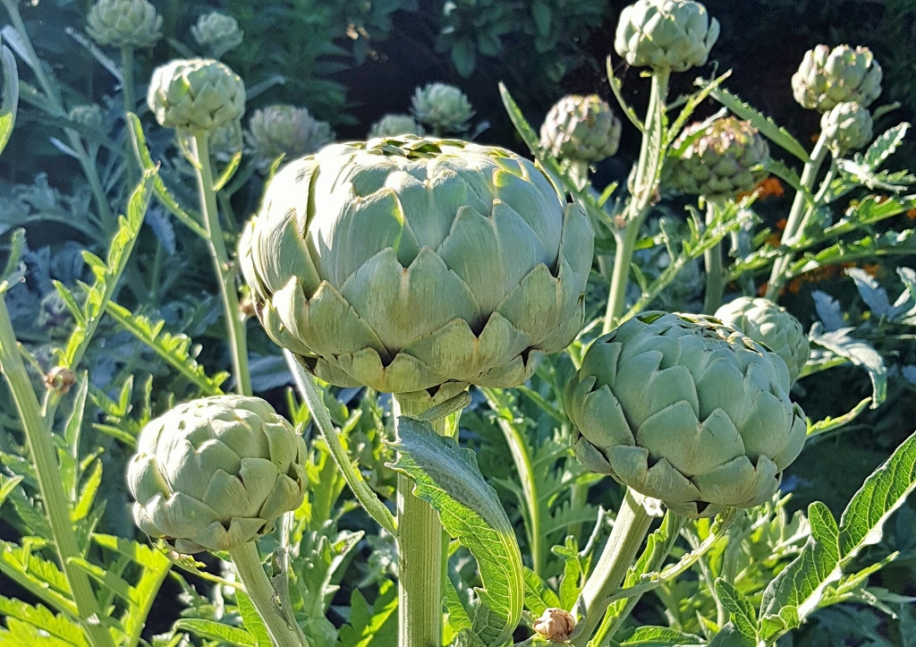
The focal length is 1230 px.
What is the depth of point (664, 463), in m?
0.46
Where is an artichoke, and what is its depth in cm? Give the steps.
Location: (417, 265)
Edges: (238, 254), (587, 273)
Size in the image = sqrt((587 - 238)**2 + (273 - 254)**2) = 350 px
Actual size ~ 12.0 cm
Distance = focal length * actual size / size in the image = 1230 * 12.0 / 350 = 42.2 cm
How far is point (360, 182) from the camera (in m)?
0.43
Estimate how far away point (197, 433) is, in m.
0.49
